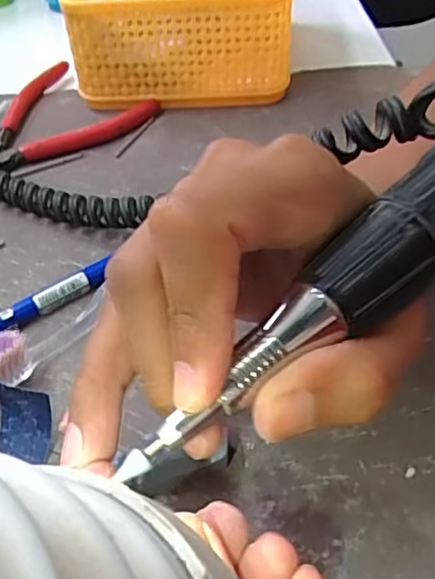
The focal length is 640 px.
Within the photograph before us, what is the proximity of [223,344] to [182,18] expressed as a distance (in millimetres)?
265

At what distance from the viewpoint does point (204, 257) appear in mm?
144

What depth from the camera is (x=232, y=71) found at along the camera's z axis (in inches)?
14.92

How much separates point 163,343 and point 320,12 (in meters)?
0.769

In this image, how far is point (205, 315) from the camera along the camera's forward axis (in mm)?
146

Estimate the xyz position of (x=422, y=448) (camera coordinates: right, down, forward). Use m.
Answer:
(0.070, 0.055, 0.223)

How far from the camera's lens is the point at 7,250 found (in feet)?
1.008

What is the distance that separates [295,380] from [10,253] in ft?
0.645

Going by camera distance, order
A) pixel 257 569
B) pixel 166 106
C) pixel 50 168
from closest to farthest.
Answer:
pixel 257 569 → pixel 50 168 → pixel 166 106

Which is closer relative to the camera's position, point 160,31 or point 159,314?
point 159,314

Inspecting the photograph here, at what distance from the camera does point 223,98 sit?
391 millimetres

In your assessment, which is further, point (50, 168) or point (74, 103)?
point (74, 103)

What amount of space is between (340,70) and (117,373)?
0.319 meters

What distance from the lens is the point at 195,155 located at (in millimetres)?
364

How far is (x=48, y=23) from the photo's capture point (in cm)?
52.0

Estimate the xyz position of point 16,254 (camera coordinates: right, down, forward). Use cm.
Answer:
(-9.7, -1.7, 30.5)

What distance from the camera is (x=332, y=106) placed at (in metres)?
0.394

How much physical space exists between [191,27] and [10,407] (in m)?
0.236

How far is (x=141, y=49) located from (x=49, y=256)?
14.3 cm

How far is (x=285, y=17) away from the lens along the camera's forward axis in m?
0.361

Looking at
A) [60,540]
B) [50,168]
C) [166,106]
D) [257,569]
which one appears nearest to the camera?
[60,540]

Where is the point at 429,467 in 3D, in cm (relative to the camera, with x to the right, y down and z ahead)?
(7.1, 6.0, 21.7)

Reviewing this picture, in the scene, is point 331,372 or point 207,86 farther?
point 207,86
